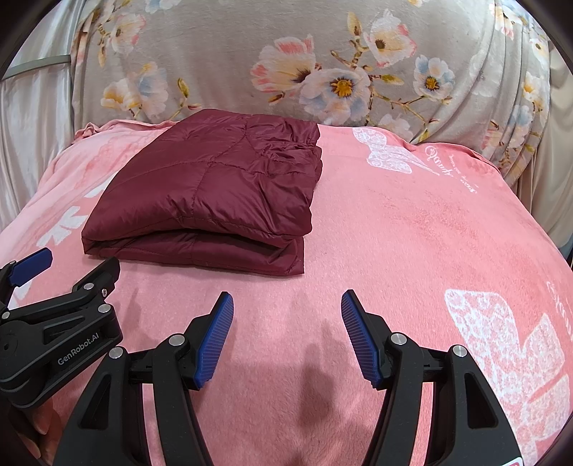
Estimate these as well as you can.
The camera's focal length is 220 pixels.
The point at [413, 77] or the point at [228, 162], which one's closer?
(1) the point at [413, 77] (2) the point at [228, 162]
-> (2) the point at [228, 162]
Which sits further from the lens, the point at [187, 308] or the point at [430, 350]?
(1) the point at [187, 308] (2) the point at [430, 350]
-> (1) the point at [187, 308]
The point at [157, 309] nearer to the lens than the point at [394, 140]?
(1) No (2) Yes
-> (2) Yes
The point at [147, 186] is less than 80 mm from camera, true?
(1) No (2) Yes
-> (1) No
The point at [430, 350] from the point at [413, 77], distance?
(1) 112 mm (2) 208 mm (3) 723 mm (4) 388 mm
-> (3) 723 mm
